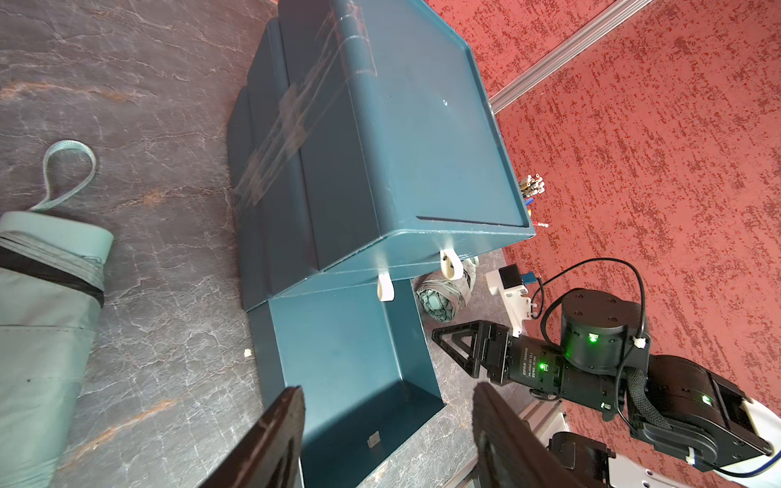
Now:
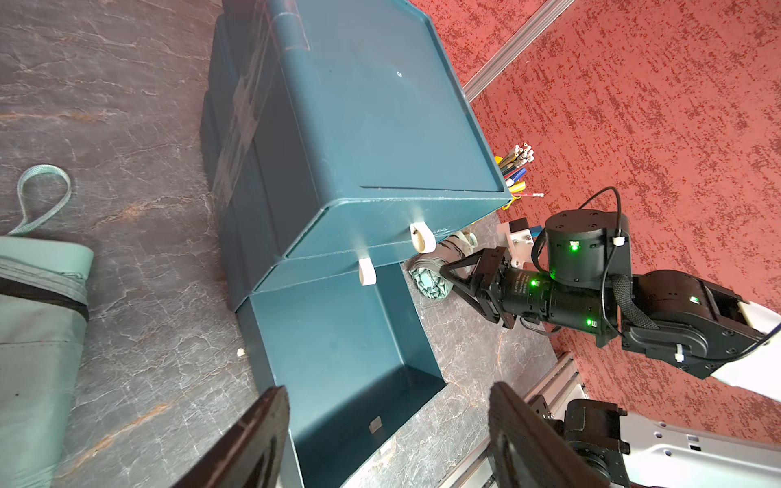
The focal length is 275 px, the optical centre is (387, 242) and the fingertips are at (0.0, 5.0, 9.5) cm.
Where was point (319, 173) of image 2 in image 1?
[382, 201]
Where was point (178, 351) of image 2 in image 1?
[187, 346]
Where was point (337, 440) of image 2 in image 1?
[336, 451]
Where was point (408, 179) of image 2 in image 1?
[453, 210]
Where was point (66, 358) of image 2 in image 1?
[79, 345]
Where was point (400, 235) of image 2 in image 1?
[427, 258]
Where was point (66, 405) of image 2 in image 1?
[74, 394]
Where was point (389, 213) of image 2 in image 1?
[429, 241]
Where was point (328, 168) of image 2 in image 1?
[390, 196]
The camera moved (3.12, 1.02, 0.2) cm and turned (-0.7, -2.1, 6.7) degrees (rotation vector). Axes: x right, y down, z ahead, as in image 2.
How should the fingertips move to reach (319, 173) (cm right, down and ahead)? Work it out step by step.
In image 1: (382, 201)
Lens distortion: small
Without the rotation = (382, 201) rotated by (0.7, 2.1, -6.7) degrees = (387, 198)
Shift in x = 387 - 319 = 68 px
Pixels from centre = 387 - 387 = 0 px
Depth = (focal length * move right - pixels from centre * move ahead) / shift = (275 * 3.12 - 0 * 0.2) / 68 = (858 - 0) / 68 = 858 / 68 = 12.6 cm
Right of the camera ≈ -3.1 cm
Down from the camera ≈ -2.9 cm
From the fingertips = (right, down, depth) - fingertips = (-3.1, -2.9, 12.6) - (0.0, 5.0, 9.5) = (-3.1, -7.9, 3.1) cm
Would the fingertips close on that exact spot? no
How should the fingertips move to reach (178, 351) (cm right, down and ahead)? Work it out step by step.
In image 1: (187, 346)
Lens distortion: small
Without the rotation = (187, 346) rotated by (0.7, 2.1, -6.7) degrees = (216, 361)
Shift in x = 216 - 178 = 38 px
Pixels from centre = 216 - 387 = -171 px
Depth = (focal length * move right - pixels from centre * move ahead) / shift = (275 * 3.12 - (-171) * 0.2) / 38 = (858 - (-34.2)) / 38 = 892.2 / 38 = 23.5 cm
Right of the camera ≈ -17.9 cm
Down from the camera ≈ 8.8 cm
From the fingertips = (right, down, depth) - fingertips = (-17.9, 8.8, 23.5) - (0.0, 5.0, 9.5) = (-17.9, 3.8, 14.0) cm
Would the fingertips close on that exact spot? no
